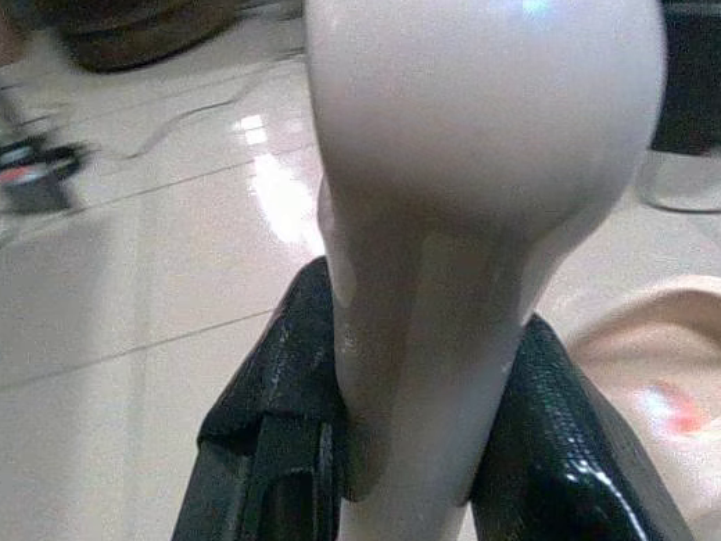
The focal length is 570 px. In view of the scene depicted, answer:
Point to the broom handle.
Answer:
(484, 128)

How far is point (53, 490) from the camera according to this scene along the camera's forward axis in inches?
32.25

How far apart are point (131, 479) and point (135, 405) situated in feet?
0.38

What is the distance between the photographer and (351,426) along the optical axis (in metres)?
0.07

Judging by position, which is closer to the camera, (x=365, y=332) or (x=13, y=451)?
(x=365, y=332)

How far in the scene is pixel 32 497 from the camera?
2.682 feet

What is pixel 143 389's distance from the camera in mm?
898

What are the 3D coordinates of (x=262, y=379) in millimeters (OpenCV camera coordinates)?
(-11, 12, 62)

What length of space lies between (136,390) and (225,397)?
91.9 centimetres

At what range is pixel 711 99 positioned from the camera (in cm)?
100.5

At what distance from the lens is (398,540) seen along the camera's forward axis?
0.269ft

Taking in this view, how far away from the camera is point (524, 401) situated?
6.3 cm

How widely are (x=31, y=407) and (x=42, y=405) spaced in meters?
0.02

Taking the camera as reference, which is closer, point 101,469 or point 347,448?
point 347,448

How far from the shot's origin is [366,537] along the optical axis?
0.275ft

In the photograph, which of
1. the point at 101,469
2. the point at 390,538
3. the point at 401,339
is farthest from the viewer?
the point at 101,469

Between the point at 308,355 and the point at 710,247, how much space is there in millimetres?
1005

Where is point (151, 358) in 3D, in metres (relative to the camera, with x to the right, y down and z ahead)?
(-0.346, 0.146, 0.932)
